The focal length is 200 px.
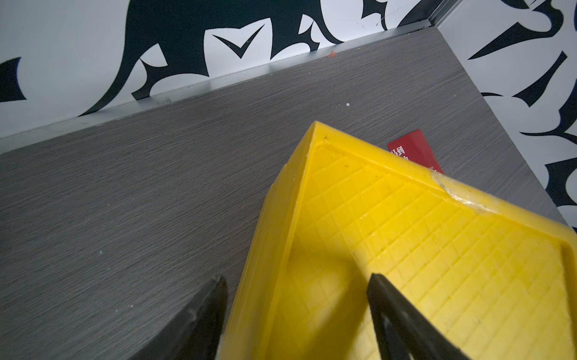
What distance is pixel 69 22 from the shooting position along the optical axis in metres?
0.207

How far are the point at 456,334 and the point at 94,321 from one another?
1.145 ft

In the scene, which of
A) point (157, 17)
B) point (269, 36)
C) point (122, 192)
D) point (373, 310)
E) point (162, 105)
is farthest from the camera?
point (269, 36)

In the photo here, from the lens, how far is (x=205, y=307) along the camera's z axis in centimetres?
7.9

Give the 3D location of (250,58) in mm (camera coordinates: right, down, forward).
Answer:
(-81, -199, 373)

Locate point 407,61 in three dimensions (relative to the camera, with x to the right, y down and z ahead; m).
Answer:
(0.276, -0.256, 0.492)

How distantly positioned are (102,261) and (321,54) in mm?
499

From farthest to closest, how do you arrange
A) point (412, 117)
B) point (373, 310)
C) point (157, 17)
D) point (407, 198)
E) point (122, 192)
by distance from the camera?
point (412, 117) → point (122, 192) → point (157, 17) → point (407, 198) → point (373, 310)

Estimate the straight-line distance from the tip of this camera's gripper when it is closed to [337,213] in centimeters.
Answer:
3.9

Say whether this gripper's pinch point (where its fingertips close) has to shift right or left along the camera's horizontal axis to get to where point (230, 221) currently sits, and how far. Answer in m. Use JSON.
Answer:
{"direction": "left", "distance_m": 0.094}

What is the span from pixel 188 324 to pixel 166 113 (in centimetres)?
32.5

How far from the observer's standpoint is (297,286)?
3.40 inches

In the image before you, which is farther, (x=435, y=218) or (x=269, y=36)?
(x=269, y=36)

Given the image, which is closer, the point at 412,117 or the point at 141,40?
the point at 141,40

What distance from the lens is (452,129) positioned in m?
0.469

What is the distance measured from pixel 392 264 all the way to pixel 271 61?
1.345ft

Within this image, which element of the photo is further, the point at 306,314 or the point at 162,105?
the point at 162,105

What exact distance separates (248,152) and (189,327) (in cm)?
27.8

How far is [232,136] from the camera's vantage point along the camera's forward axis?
0.332m

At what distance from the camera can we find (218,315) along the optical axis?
88 millimetres

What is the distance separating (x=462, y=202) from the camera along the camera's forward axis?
0.124 metres

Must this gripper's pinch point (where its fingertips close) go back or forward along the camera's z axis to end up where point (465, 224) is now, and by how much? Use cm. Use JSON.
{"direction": "forward", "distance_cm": 2.7}

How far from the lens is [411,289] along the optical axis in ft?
0.329

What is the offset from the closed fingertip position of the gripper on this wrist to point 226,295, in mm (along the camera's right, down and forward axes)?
(-33, 5, 2)

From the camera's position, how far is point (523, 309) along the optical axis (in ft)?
0.390

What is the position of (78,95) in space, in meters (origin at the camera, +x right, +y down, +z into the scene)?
(-0.292, -0.098, 0.272)

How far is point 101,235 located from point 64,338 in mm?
102
